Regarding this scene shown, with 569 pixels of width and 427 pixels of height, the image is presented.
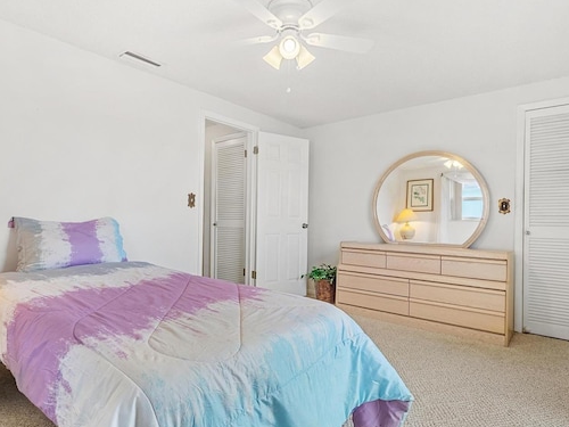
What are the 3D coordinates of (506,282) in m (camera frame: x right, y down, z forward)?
(1.86, 0.58, 3.11)

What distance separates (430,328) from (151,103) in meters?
3.31

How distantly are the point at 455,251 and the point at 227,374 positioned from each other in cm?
294

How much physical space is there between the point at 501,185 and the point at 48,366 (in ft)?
12.6

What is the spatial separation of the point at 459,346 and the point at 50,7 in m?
3.82

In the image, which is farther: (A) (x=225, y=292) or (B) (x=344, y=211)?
(B) (x=344, y=211)

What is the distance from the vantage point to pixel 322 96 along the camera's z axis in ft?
12.1

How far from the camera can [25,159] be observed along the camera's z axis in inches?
91.4

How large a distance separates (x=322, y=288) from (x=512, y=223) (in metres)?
2.02

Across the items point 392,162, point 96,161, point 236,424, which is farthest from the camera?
point 392,162

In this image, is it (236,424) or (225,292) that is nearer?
(236,424)

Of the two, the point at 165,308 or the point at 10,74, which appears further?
the point at 10,74

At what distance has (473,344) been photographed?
3.08m

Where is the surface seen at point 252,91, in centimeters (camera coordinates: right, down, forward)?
(-33, -123, 354)

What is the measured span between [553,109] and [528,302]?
1.75 m

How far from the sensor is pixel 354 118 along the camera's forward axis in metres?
4.47

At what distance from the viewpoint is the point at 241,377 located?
1.04 metres

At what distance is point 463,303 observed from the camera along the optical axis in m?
3.29

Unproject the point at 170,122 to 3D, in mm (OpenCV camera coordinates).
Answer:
(-1077, -855, 3250)

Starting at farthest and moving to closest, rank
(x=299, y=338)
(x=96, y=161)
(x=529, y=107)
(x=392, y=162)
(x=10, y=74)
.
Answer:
(x=392, y=162) > (x=529, y=107) > (x=96, y=161) > (x=10, y=74) > (x=299, y=338)

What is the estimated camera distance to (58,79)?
250 centimetres

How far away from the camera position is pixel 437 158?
12.7 feet

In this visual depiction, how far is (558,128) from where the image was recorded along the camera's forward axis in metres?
3.30
